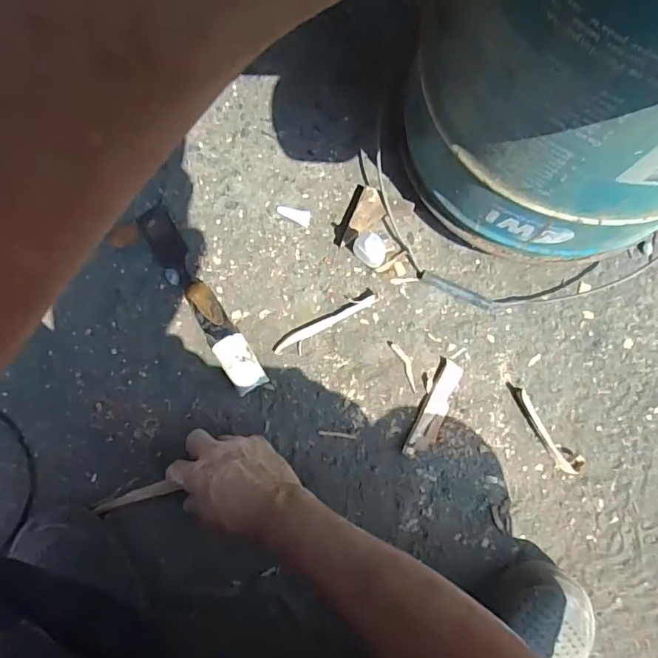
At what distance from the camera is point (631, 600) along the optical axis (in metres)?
0.518

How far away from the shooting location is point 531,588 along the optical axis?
47.7cm

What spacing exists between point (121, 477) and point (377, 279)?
0.338 metres

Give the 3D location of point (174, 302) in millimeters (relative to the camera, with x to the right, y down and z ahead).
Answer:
(-166, -28, 556)

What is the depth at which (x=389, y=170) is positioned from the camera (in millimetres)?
554

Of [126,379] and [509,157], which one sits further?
[126,379]

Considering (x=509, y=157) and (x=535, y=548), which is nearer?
(x=509, y=157)

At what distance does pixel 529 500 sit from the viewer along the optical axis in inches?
20.76

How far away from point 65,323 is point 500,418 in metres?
0.470

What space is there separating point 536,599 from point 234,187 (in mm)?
503

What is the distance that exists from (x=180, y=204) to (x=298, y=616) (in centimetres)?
45.1

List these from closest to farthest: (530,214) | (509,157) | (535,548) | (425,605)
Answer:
(425,605)
(509,157)
(530,214)
(535,548)

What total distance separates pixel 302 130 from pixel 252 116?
0.056 meters

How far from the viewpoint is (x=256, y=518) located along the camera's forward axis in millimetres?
417

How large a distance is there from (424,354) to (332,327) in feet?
0.330

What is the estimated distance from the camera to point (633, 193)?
355 millimetres

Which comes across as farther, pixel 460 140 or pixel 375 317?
pixel 375 317

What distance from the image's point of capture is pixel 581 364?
0.537 m

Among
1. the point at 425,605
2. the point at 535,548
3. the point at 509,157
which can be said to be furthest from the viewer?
the point at 535,548

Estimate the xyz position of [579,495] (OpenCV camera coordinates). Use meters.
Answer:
(0.254, 0.169, 0.525)

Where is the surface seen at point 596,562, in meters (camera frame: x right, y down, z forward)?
(0.269, 0.234, 0.520)

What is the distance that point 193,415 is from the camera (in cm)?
54.4

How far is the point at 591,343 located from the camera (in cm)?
53.8
